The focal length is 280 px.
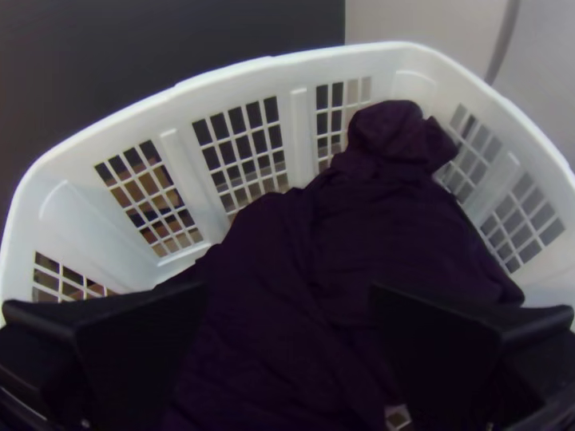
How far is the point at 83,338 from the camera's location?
4.0 centimetres

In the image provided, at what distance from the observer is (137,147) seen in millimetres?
254

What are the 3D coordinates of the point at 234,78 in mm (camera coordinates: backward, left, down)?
(-249, 53, -137)

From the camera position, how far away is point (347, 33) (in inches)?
30.45

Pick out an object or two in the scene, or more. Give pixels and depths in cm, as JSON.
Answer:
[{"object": "laundry basket", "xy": [243, 77], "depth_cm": 25.2}]

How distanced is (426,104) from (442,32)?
1.034 ft

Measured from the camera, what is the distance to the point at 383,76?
0.307m

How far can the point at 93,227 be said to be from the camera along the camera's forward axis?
0.279m

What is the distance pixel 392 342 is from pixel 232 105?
263 mm

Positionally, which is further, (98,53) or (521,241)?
(98,53)

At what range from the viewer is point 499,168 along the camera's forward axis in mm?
245

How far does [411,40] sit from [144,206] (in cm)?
68.9

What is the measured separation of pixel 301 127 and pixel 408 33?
49.6 cm

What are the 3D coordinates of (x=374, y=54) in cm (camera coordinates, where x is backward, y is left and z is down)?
(-27.9, -10.5, -19.4)

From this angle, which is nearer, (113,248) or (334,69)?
(334,69)

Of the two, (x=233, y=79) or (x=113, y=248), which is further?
(x=113, y=248)

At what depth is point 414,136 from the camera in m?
0.311

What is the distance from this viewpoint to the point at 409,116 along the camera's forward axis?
1.035 ft
